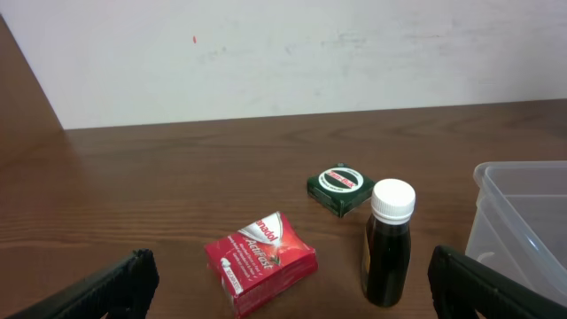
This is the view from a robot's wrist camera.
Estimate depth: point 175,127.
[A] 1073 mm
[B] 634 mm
B
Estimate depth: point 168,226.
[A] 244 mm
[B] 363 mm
B
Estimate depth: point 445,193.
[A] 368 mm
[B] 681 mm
A
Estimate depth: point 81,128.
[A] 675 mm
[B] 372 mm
A
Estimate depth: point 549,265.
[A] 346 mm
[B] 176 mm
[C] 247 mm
B
